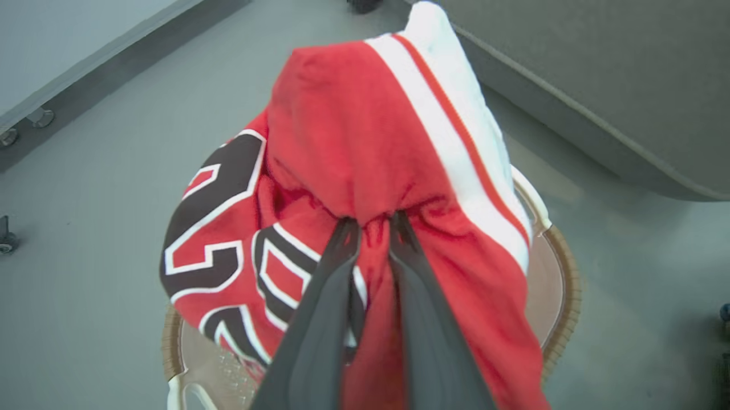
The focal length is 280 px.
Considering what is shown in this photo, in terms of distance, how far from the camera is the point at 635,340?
32.9 cm

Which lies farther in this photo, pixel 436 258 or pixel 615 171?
pixel 615 171

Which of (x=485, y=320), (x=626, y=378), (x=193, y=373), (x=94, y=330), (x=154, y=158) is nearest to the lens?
(x=485, y=320)

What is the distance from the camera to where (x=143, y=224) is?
0.406 metres

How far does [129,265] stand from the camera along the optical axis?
385 millimetres

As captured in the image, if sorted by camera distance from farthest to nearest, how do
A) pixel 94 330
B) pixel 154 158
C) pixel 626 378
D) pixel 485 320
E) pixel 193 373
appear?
pixel 154 158 → pixel 94 330 → pixel 626 378 → pixel 193 373 → pixel 485 320

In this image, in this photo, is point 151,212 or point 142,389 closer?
point 142,389

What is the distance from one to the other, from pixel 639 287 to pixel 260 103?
0.621m

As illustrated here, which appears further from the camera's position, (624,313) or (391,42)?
(624,313)

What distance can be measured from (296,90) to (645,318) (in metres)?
0.492

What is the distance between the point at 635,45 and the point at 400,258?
32.4cm

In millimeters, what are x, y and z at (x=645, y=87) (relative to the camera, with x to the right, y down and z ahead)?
(270, -105, 254)

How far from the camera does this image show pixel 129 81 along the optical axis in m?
0.507

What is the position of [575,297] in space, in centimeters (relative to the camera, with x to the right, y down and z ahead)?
(16.5, 7.9, 21.3)

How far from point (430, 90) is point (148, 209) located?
481mm

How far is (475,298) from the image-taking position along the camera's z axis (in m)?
0.089

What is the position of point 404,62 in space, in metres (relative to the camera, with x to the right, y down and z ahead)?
(0.012, -0.041, 0.086)

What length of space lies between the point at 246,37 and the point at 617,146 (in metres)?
0.625

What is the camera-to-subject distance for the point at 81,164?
1.466ft

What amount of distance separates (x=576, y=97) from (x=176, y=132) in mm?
580

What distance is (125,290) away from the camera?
373mm

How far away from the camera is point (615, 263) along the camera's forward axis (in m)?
0.364

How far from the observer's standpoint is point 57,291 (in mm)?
374
